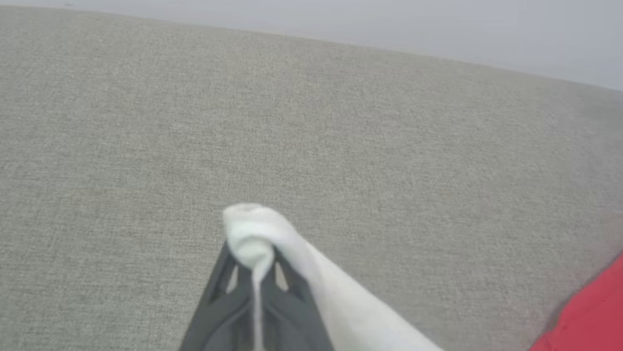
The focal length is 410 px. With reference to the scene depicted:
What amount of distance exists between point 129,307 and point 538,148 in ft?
1.104

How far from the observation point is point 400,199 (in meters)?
0.276

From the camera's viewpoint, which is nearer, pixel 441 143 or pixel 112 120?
pixel 112 120

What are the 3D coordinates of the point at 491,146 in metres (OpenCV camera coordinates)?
(0.144, -0.023, 0.343)

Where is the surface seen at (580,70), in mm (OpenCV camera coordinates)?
(440, -171, 707)

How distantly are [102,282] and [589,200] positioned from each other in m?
0.337

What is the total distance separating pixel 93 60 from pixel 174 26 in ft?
0.362

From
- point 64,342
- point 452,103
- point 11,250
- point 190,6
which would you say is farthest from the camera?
point 190,6

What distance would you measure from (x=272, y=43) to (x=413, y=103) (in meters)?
0.154

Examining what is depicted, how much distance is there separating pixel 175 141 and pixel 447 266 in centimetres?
19.2

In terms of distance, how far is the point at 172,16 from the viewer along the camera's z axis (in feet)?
1.964

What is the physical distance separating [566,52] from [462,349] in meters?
0.639

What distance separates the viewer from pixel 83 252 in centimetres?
20.0

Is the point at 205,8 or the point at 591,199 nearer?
the point at 591,199

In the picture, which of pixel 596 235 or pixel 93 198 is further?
pixel 596 235

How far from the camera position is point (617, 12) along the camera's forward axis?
64.4 cm

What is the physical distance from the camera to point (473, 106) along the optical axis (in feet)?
1.277

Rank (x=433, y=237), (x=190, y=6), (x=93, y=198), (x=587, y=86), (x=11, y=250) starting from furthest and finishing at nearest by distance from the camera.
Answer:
(x=190, y=6)
(x=587, y=86)
(x=433, y=237)
(x=93, y=198)
(x=11, y=250)

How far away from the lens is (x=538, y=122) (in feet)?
1.285

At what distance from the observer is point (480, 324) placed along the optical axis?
0.222 metres

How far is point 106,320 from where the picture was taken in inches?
7.00

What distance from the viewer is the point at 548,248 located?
0.271 metres

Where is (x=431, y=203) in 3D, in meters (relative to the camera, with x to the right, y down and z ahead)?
(0.080, 0.019, 0.279)
